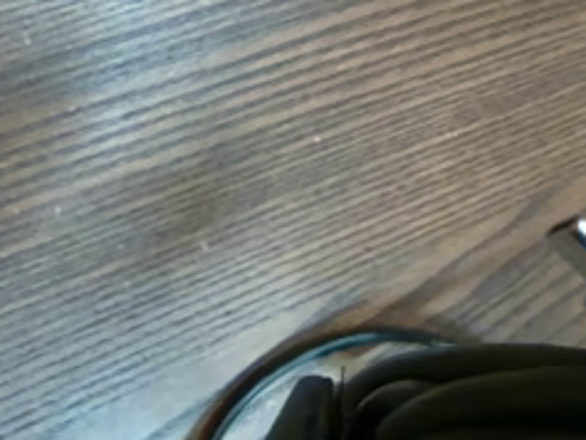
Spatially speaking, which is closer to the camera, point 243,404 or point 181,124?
point 181,124

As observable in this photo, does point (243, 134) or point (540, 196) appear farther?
point (540, 196)

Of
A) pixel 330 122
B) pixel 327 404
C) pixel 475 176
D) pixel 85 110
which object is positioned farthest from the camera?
pixel 475 176

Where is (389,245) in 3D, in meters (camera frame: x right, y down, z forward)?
(0.030, 0.008, 0.243)

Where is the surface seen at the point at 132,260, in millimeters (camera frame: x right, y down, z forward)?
(-41, 10, 218)

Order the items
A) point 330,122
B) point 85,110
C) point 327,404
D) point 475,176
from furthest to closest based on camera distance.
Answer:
point 475,176 > point 330,122 > point 85,110 > point 327,404

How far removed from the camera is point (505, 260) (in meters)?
0.259

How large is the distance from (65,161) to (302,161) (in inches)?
2.47

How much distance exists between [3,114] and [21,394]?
0.071 metres

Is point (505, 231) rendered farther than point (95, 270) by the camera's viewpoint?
Yes

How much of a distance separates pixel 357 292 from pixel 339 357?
2.0cm

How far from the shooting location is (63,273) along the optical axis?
212 millimetres

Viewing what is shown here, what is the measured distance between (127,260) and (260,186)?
0.131 feet

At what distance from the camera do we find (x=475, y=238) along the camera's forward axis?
254 millimetres

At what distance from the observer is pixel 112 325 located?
0.220 metres

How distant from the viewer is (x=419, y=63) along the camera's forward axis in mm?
234

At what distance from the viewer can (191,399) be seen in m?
0.232

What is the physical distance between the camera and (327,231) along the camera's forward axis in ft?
0.771

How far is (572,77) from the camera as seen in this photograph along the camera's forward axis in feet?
0.831

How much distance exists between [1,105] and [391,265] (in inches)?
4.61

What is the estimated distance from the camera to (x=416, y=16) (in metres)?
0.230

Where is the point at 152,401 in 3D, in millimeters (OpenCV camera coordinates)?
(-37, 48, 228)

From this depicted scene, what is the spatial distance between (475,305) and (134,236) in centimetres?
11.1
